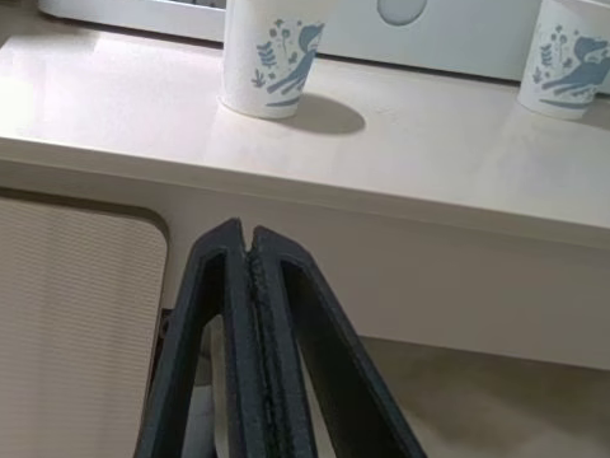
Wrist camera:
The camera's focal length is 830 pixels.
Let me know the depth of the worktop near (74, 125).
I'd say 49.0 cm.

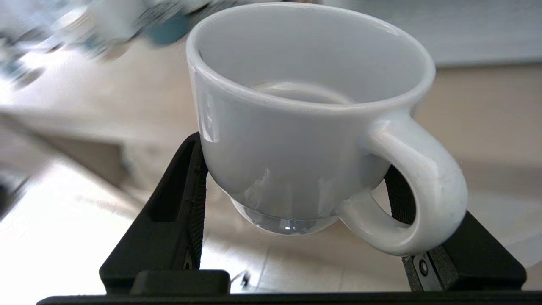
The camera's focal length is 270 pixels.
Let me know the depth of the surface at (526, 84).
I'd say 34.6 cm.

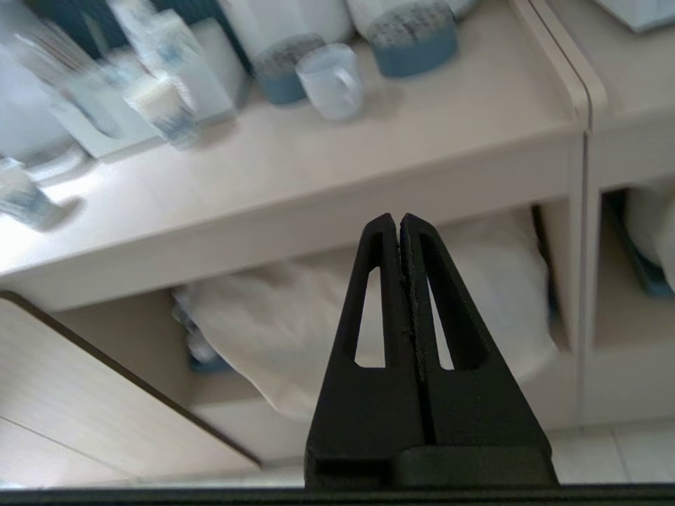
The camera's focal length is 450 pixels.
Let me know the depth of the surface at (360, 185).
I'd say 52.0 cm.

